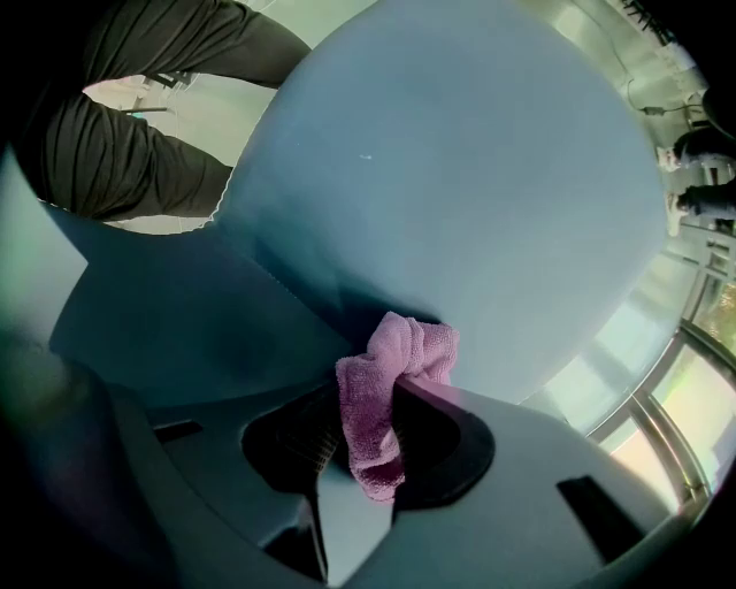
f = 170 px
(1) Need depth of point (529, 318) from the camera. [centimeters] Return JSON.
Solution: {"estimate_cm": 10.3}
